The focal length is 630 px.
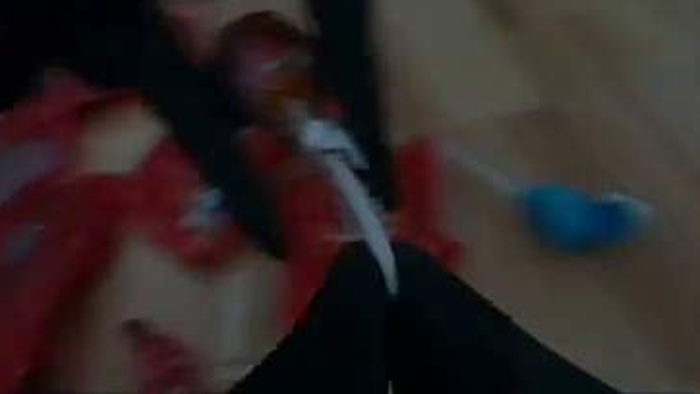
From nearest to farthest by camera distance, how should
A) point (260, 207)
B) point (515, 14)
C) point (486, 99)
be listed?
1. point (260, 207)
2. point (486, 99)
3. point (515, 14)

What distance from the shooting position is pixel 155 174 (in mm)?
276

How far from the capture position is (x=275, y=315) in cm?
22.9

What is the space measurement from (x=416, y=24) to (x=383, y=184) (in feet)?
0.715

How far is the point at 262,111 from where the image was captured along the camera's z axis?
0.144 metres

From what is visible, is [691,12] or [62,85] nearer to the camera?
[691,12]

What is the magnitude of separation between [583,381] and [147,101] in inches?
3.77

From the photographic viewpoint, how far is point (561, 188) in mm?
223

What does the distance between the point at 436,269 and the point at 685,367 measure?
138 millimetres

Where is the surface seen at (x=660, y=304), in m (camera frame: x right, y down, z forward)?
(0.099, 0.034, 0.207)

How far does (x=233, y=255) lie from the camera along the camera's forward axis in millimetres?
250

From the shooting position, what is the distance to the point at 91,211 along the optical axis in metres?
0.264

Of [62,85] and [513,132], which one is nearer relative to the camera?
[513,132]

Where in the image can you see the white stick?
(360,203)

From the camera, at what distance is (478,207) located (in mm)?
243

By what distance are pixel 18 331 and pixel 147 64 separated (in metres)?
0.138

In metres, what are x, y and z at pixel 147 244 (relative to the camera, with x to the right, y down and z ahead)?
(-0.085, 0.020, 0.261)

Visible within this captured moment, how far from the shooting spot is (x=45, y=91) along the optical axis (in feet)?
1.094
